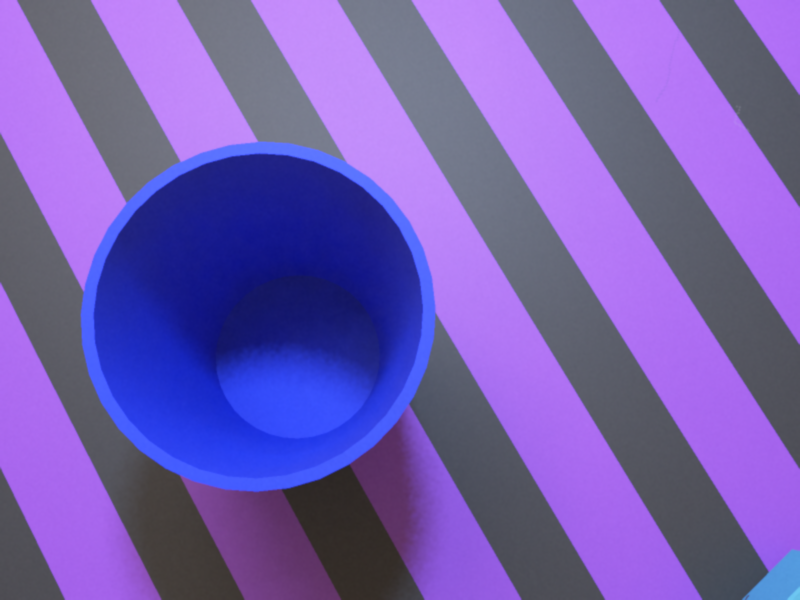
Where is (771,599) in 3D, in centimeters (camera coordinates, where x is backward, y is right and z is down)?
(-28.7, 11.1, 8.9)

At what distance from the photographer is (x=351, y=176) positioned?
23.9 centimetres

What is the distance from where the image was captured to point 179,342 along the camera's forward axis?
0.286m

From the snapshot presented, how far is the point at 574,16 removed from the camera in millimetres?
343

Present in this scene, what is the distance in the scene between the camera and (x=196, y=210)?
258mm

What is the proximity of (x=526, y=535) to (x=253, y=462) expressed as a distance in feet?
0.341

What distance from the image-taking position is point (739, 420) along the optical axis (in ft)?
1.036

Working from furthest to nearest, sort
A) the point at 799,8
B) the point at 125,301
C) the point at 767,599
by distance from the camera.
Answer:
the point at 799,8
the point at 767,599
the point at 125,301

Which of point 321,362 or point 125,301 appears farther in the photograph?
point 321,362

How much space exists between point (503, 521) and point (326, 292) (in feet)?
0.311

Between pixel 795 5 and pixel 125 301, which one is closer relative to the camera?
pixel 125 301

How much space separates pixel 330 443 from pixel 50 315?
0.119 meters

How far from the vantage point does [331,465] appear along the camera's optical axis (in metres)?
0.226

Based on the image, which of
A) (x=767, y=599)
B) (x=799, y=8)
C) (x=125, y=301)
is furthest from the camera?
(x=799, y=8)

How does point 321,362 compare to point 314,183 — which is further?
point 321,362

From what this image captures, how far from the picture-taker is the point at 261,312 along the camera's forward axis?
320 mm

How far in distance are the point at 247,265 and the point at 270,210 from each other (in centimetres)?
3.6

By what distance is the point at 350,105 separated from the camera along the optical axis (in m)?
0.337

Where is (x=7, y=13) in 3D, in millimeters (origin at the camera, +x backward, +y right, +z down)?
(-344, -141, -103)

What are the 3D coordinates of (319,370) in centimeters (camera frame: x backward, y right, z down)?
(-31.6, -2.6, 2.3)

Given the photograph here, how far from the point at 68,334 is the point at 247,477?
0.127 metres

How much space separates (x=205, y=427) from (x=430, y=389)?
0.264 ft

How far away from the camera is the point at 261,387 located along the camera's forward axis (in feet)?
1.033
